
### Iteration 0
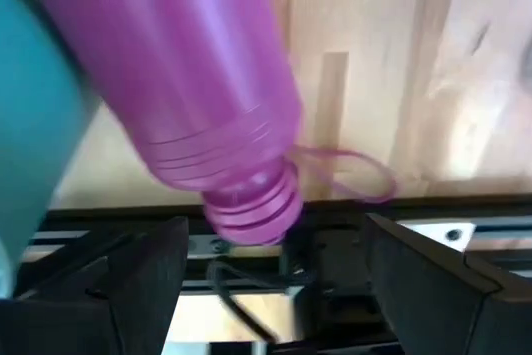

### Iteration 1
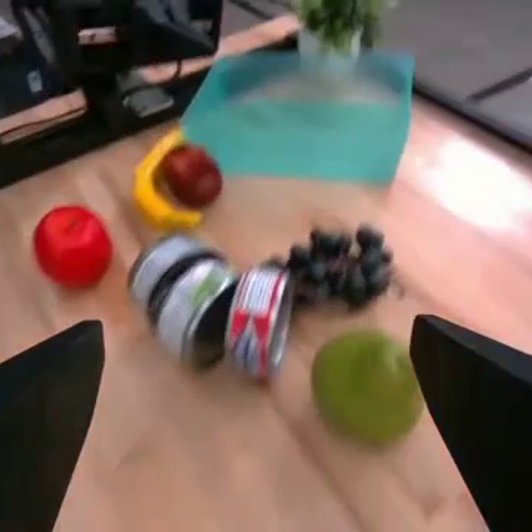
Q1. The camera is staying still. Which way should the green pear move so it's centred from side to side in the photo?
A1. Left

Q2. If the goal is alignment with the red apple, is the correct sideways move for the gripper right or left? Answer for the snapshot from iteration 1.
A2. Left

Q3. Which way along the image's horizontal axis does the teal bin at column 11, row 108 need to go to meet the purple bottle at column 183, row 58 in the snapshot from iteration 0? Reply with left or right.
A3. Right

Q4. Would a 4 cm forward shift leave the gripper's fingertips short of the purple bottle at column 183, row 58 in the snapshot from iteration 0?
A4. No

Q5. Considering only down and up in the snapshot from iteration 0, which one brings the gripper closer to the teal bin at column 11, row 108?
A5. Up

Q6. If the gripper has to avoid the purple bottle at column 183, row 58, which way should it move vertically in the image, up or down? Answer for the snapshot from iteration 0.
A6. Down

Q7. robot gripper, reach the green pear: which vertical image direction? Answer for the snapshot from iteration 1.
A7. Down

